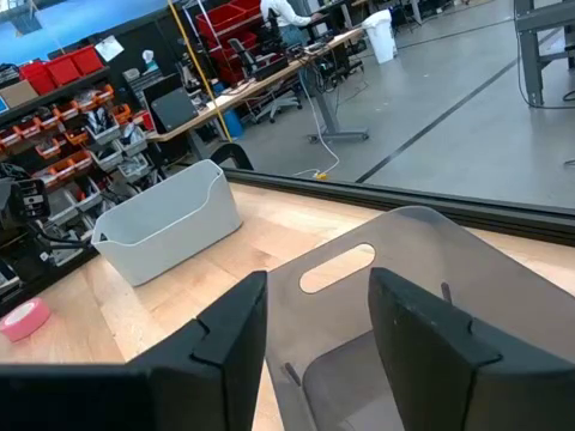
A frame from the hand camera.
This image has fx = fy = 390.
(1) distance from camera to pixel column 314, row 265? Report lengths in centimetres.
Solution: 26.5
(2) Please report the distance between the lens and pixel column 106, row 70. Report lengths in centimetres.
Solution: 214.0
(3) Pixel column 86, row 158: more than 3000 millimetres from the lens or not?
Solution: no
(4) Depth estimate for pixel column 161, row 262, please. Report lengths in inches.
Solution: 20.2
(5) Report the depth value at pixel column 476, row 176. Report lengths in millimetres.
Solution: 2055
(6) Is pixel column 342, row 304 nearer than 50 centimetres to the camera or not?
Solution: yes
